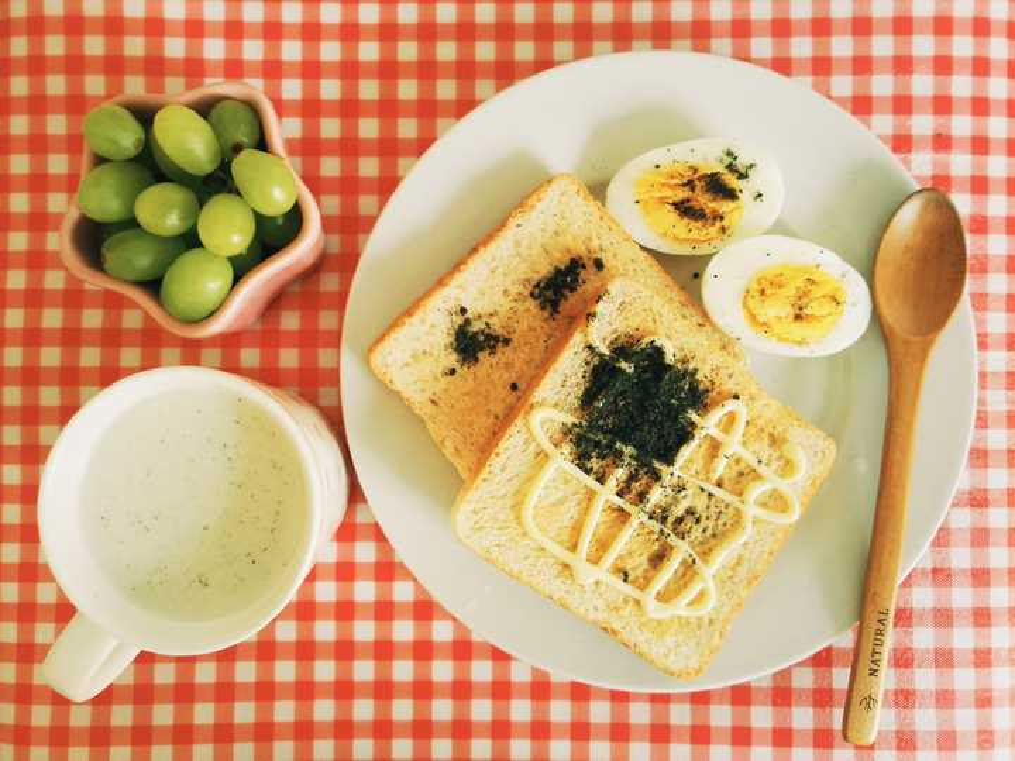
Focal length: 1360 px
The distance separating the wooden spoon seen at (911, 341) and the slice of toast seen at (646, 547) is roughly 11.2 centimetres.
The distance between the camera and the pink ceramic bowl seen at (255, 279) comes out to 42.2 centimetres.
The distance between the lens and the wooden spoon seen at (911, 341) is 45.4 centimetres.
